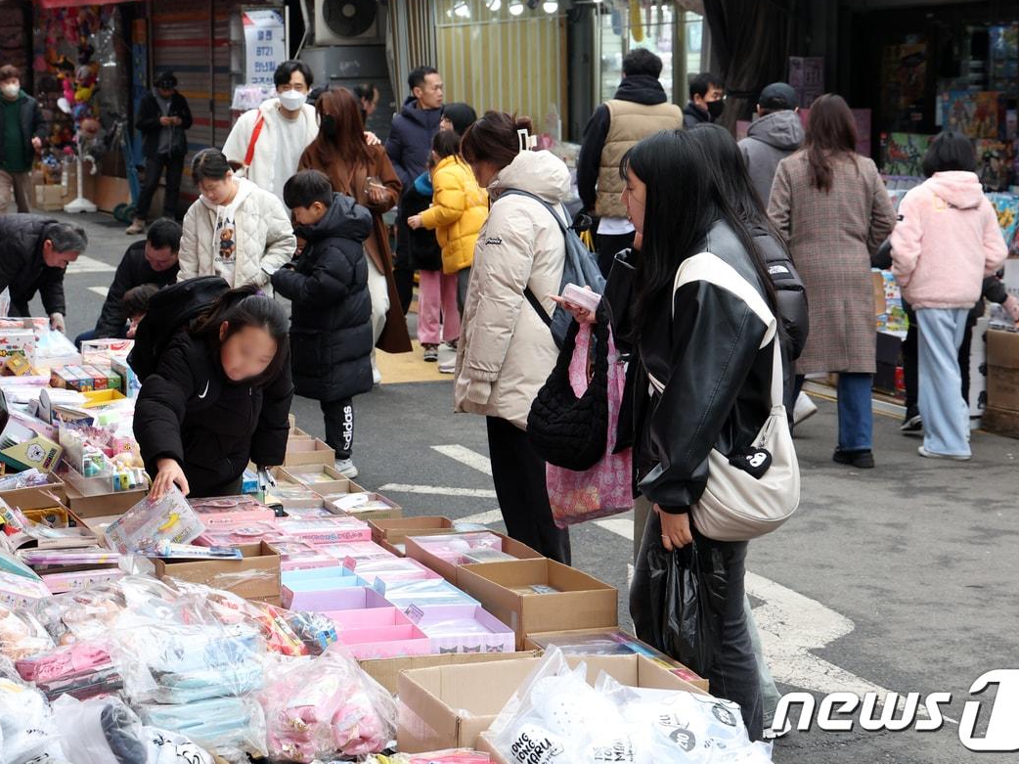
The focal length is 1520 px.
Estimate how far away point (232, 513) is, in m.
5.098
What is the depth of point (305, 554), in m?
4.750
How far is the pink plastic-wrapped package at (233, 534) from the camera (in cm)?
480.5
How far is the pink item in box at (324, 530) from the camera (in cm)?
509.0
